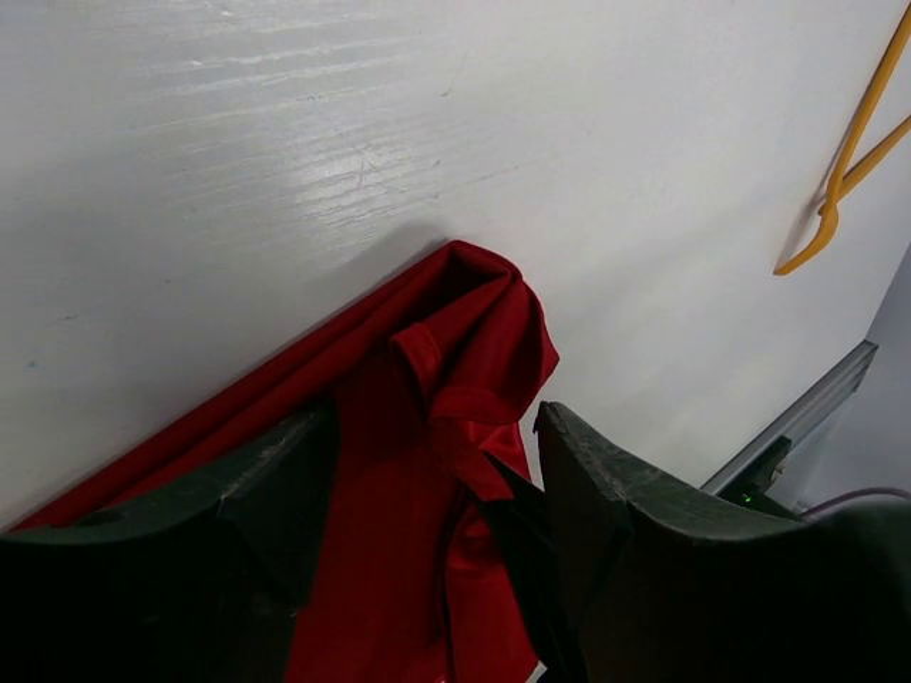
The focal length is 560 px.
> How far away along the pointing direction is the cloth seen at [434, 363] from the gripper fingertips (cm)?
It's 0.6 centimeters.
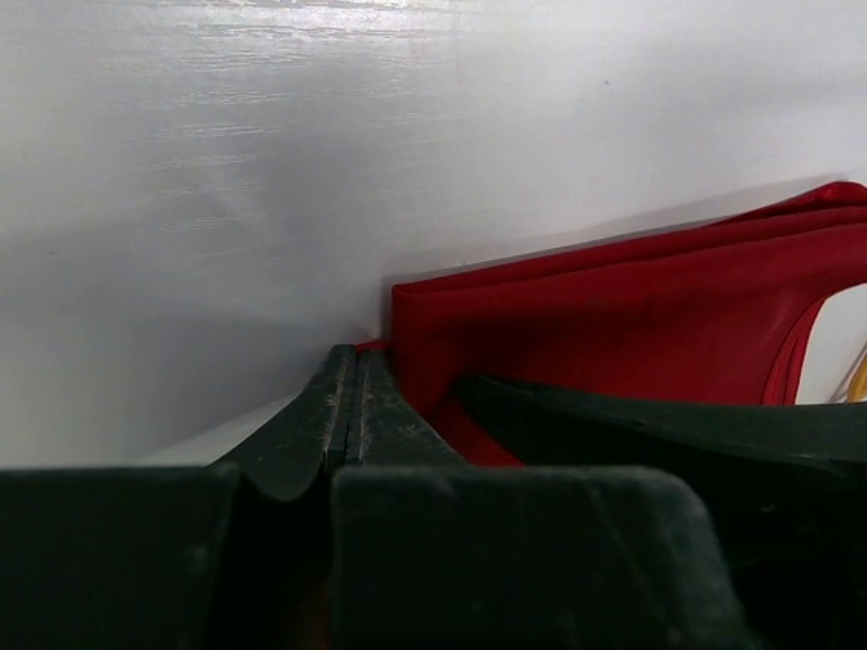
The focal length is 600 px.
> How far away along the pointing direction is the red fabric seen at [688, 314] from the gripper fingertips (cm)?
It's 3.9 centimeters.
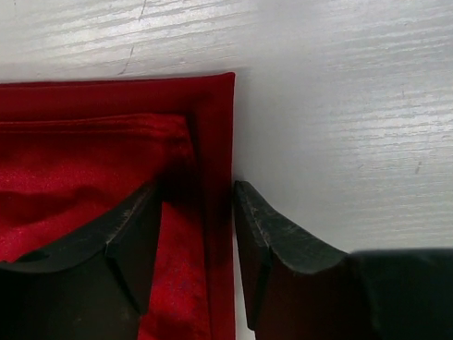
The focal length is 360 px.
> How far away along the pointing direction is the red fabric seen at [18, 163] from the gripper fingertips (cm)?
It's 1.3 centimeters.
